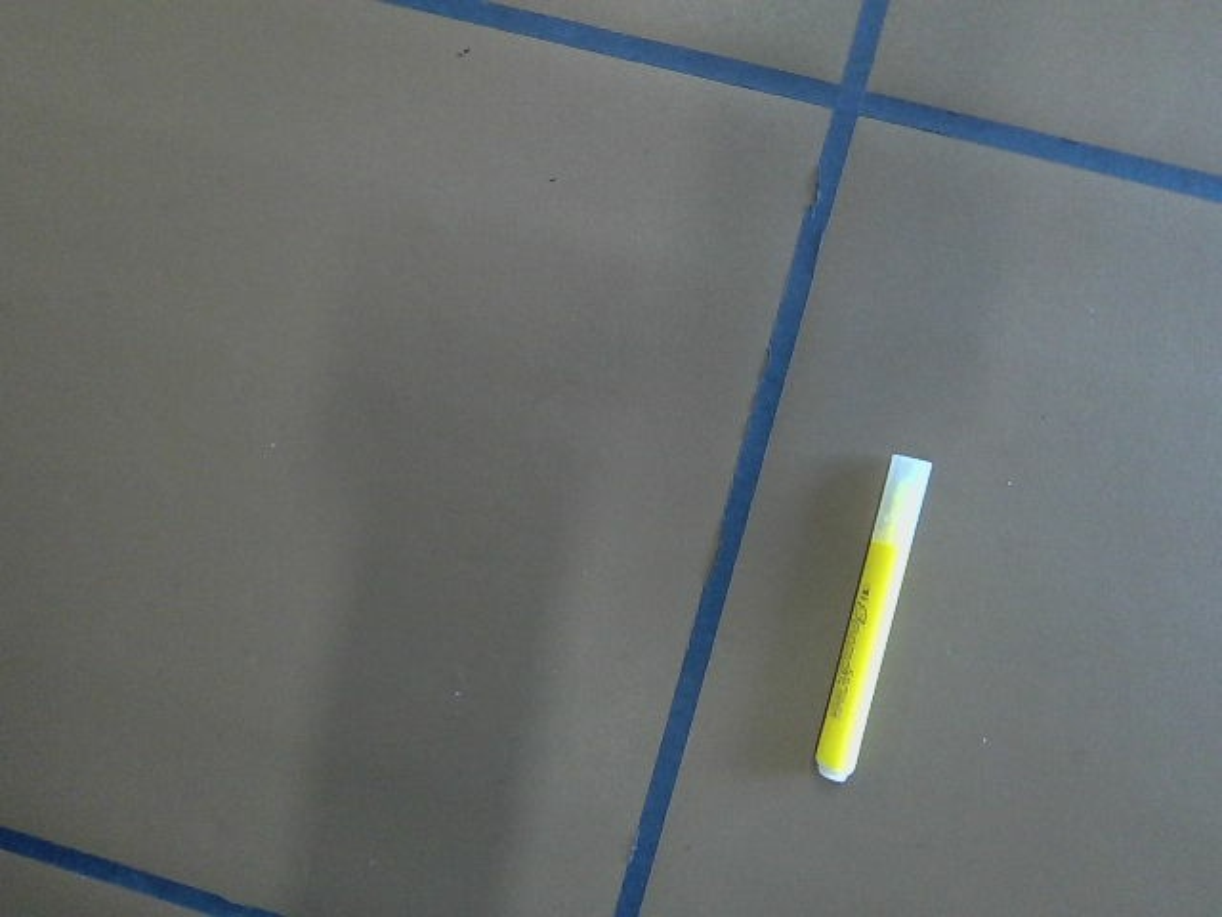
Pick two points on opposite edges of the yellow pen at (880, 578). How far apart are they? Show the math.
Physical size ≈ 13.2 cm
Endpoints: (830, 779), (911, 458)
Size in pixels = √((911 − 830)² + (779 − 458)²) = 331 px
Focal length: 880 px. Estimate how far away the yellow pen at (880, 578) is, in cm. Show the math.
Distance = focal length × physical size ÷ size in pixels = 880 × 13.2 ÷ 331 = 35.1 cm
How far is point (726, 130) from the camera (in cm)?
36.2
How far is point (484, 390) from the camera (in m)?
0.370
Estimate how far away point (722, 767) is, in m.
0.366
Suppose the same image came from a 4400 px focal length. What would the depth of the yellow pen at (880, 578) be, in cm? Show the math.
Distance = focal length × physical size ÷ size in pixels = 4400 × 13.2 ÷ 331 = 175.5 cm
